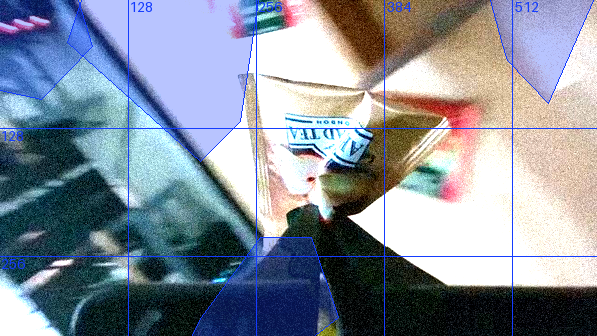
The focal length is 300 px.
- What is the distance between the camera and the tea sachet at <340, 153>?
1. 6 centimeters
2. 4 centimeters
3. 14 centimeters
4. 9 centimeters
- 4
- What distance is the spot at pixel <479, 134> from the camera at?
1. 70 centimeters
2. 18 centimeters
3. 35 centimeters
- 2
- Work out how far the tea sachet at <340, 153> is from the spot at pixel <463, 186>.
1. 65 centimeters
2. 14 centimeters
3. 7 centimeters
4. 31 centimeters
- 2
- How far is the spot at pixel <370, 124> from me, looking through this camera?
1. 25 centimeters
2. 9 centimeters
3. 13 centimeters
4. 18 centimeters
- 2
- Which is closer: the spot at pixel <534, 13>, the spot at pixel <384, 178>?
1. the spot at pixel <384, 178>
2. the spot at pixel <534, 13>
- 1
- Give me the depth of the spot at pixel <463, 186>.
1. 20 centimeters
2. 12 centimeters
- 1
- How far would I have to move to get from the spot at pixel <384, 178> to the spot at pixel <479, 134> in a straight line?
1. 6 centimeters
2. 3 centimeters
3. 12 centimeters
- 3
